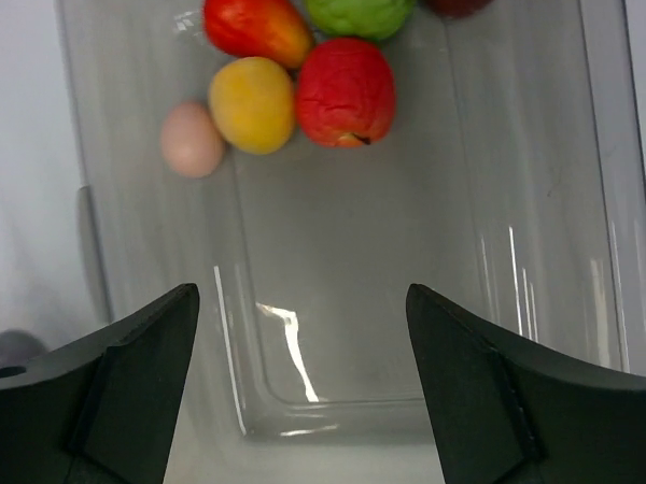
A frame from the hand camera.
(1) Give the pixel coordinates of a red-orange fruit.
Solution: (x=253, y=18)
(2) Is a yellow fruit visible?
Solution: yes
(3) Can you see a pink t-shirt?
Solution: no
